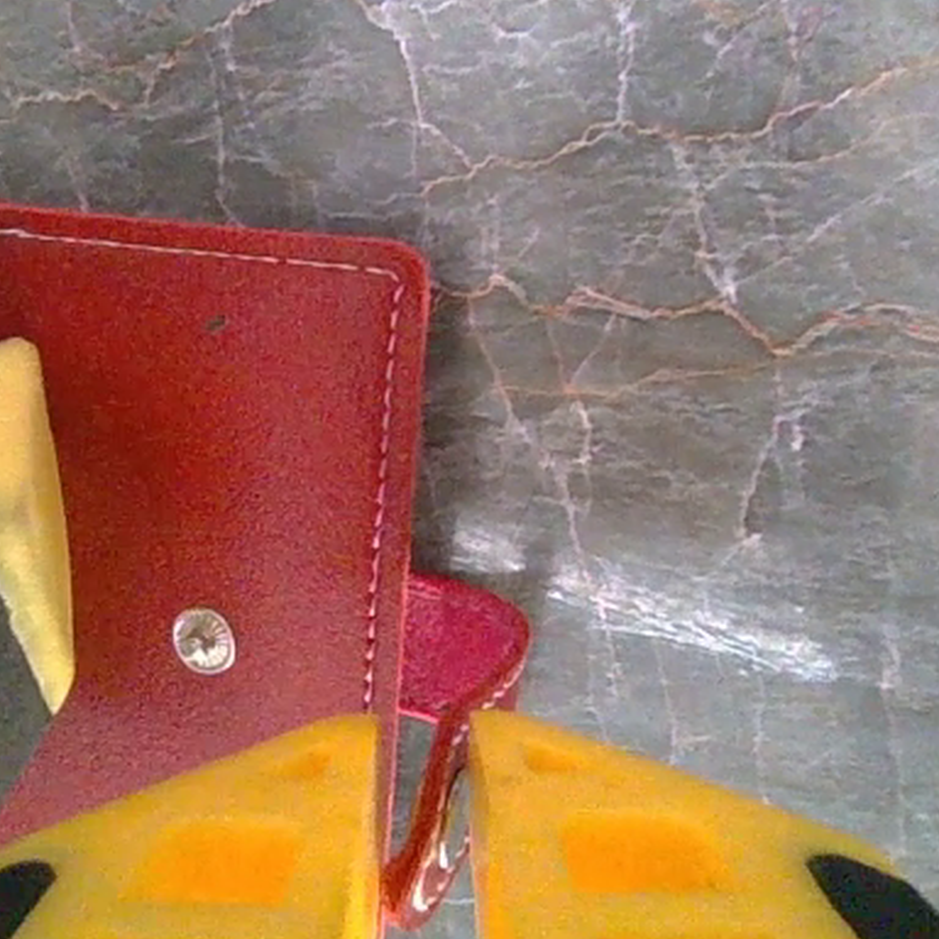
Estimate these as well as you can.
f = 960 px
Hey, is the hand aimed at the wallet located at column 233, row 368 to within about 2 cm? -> No
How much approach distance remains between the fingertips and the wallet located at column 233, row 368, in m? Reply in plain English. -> Moving straight along its axis, the tool tip reaches the level of the wallet located at column 233, row 368 after 0.035 m.
